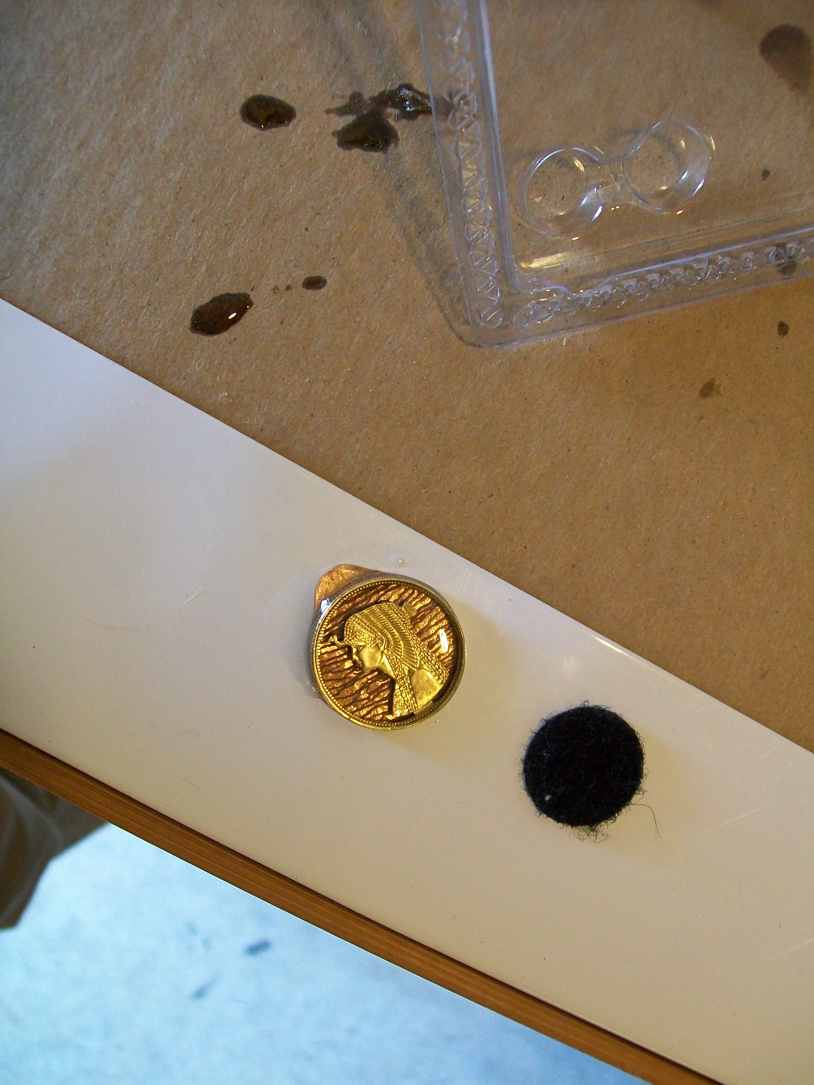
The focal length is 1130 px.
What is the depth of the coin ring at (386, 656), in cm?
18.2
